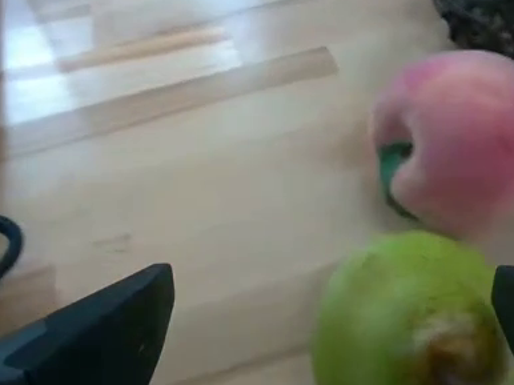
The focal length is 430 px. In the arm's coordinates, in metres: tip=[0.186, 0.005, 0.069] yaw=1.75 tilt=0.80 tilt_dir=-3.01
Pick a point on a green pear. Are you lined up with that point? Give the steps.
Green pear: at (413, 337)
Where the gripper would land if it went straight down: (322, 313)
Offset right in the image ≈ 0.024 m
Offset up in the image ≈ -0.010 m
Image right, in the arm's axes = (cos(yaw), sin(yaw)) = (cos(1.75), sin(1.75)) = (-0.178, 0.984)
Image up, in the arm's axes = (-sin(yaw), cos(yaw)) = (-0.984, -0.178)
Move = offset right × image right + offset up × image up = 0.024 × (-0.178, 0.984) + (-0.010) × (-0.984, -0.178) = (0.006, 0.025) m
New position = tip + move = (0.186, 0.005) + (0.006, 0.025) = (0.192, 0.030) m
Distance to move = √(0.006² + 0.025²) = 0.026 m
Lined up (within 0.02 m)? 0.026 ≥ 0.02, so no
